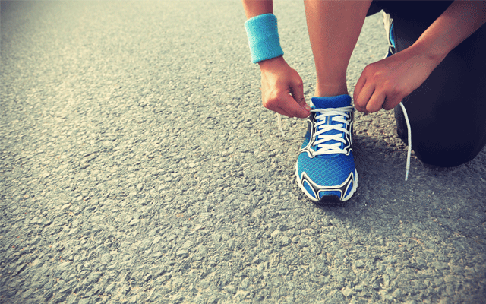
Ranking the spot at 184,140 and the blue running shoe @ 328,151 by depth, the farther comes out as the spot at 184,140.
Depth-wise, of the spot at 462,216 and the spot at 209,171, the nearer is the spot at 462,216.
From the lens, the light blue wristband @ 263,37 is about sixty-three centimetres away.
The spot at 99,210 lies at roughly sixty-five centimetres from the camera.
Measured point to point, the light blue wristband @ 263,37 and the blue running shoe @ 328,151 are twenty-two centimetres apart.
